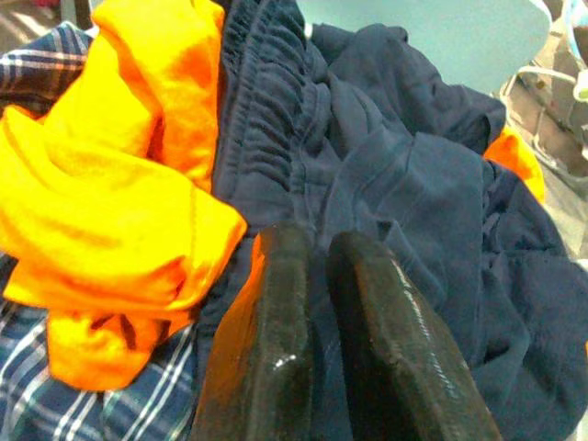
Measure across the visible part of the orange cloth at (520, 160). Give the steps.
Physical size ~ 4.5 cm
Opposite edges: (495, 140), (543, 179)
Size in the image = sqrt((543 - 495)**2 + (179 - 140)**2) = 62 px
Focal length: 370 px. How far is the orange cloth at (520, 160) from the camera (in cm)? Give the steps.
Depth = focal length * physical size / size in the image = 370 * 4.5 / 62 = 26.9 cm
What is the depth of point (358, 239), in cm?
8.9
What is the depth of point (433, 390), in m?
0.052
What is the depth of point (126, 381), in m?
0.118
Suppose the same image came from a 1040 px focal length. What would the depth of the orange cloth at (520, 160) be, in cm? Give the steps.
Depth = focal length * physical size / size in the image = 1040 * 4.5 / 62 = 75.5 cm
